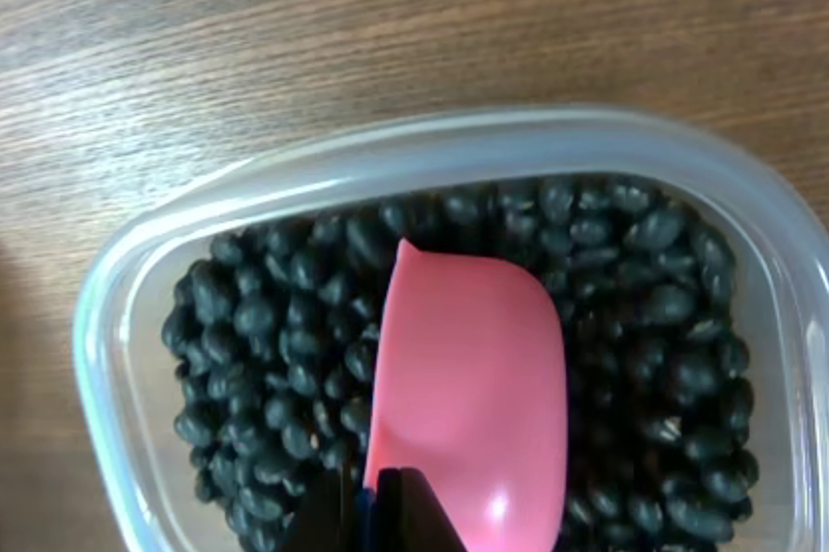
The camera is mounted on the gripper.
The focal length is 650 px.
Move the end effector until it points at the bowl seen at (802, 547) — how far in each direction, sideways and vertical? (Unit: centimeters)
7.7 cm right, 2.2 cm down
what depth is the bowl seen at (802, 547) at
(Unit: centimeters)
11.4 cm
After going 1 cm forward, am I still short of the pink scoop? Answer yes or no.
yes
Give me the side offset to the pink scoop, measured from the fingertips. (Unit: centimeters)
1.8 cm right
